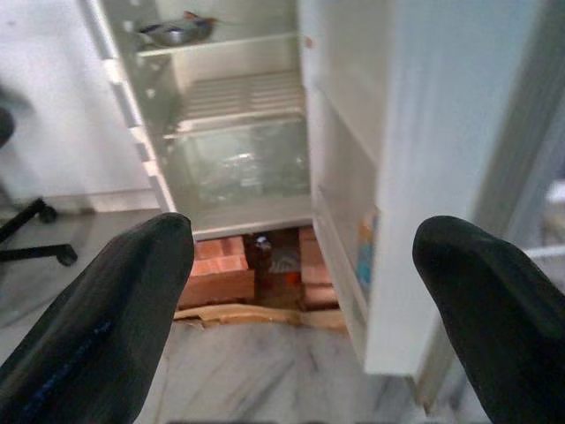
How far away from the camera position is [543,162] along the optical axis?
263 mm

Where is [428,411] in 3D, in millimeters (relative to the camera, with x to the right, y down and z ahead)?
(222, 309, 555)

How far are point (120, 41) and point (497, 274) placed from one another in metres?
0.696

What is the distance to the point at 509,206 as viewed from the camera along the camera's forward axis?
30.2cm

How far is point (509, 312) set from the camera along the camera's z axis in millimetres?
65

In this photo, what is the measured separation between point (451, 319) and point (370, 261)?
0.330m

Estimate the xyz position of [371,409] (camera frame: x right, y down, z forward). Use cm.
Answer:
(18.3, 41.9, 76.0)

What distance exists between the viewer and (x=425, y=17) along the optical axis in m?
0.245

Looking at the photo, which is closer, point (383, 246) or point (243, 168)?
point (383, 246)

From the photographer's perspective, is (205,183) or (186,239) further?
(205,183)

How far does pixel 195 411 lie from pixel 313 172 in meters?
0.576

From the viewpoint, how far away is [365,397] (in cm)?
77.8

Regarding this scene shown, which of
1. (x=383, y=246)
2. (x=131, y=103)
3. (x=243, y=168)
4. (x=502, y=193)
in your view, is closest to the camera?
(x=502, y=193)

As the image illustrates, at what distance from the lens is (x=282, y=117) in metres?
0.800

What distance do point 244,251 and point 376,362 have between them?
51.8 cm

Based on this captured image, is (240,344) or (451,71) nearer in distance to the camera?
(451,71)

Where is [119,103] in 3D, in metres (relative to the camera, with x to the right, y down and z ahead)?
(-0.297, -0.193, 0.648)

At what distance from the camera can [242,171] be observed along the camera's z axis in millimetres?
901

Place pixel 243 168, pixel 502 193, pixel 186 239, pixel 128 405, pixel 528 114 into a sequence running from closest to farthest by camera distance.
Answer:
pixel 128 405 → pixel 186 239 → pixel 528 114 → pixel 502 193 → pixel 243 168

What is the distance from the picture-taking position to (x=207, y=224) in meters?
0.897

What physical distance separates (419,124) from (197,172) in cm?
69.0

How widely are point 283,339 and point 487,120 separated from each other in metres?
0.742

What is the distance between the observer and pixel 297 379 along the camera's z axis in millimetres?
821
